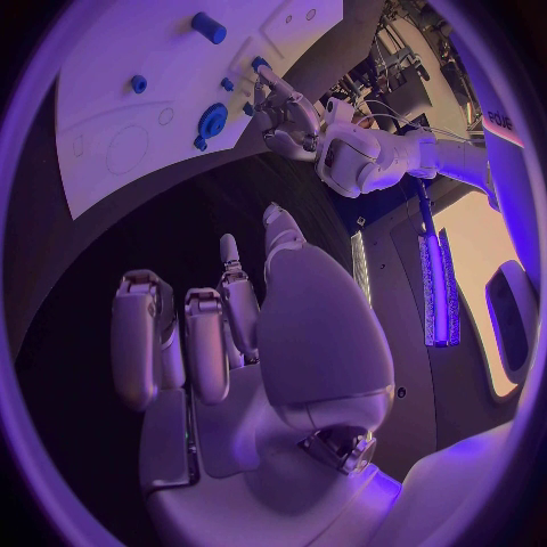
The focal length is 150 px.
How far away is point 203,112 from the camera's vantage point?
0.618 feet

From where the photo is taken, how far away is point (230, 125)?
283 mm

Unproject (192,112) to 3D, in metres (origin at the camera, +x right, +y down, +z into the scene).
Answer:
(-0.120, -0.200, 0.169)

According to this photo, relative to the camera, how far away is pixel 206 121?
0.20 meters

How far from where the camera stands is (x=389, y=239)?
1.85m

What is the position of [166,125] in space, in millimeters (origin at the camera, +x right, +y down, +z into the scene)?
(-147, -170, 152)

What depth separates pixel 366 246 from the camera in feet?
7.03

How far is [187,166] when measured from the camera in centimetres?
30.4

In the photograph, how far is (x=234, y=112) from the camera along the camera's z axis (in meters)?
0.25

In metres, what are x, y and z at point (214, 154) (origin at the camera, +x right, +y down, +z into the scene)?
(-0.151, -0.264, 0.361)

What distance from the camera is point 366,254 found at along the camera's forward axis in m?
2.06

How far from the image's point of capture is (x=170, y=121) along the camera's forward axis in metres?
0.15
